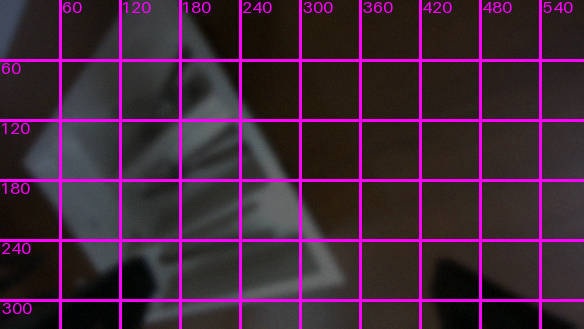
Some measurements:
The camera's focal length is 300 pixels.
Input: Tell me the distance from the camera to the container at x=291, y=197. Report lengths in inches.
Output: 10.8 in.
